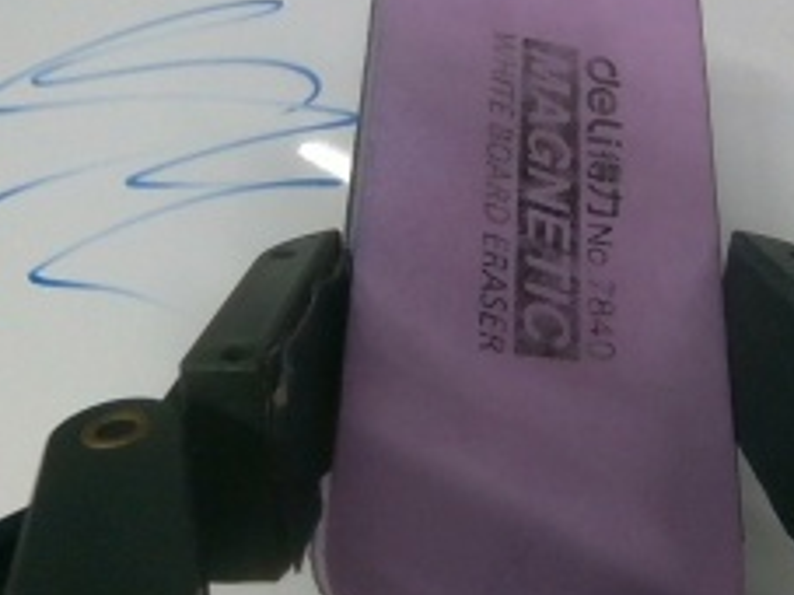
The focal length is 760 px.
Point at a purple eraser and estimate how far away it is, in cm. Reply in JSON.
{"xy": [533, 516], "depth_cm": 8.3}
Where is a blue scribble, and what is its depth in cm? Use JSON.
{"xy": [99, 71], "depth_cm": 19.9}
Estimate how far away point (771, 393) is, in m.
0.085
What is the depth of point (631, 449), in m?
0.087
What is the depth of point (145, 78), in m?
0.195
